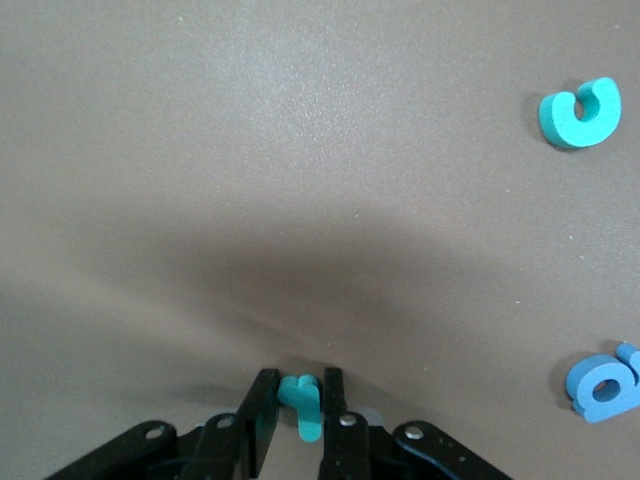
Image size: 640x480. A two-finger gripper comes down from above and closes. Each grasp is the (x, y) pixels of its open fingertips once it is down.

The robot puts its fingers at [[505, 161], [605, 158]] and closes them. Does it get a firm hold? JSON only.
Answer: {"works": false, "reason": "slips"}

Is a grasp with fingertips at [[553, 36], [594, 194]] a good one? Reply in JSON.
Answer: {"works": true}

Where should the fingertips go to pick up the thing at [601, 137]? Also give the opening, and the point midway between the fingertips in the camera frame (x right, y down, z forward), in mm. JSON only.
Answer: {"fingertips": [[555, 53], [596, 177]], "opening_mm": 48, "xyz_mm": [92, -46, 139]}

